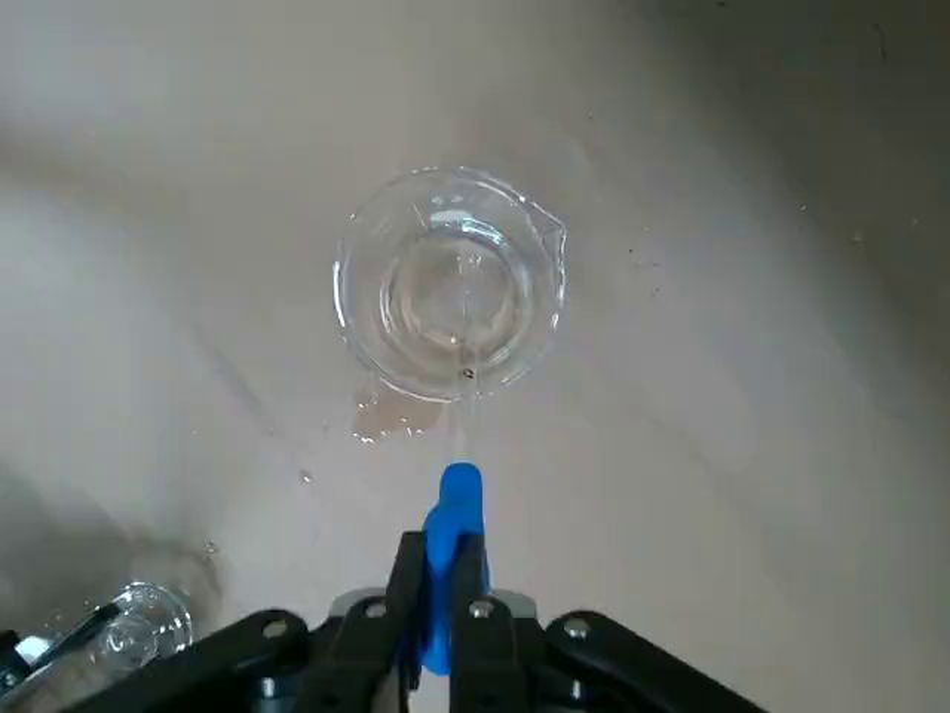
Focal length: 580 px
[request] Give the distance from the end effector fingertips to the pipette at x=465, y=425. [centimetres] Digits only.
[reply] 19.1
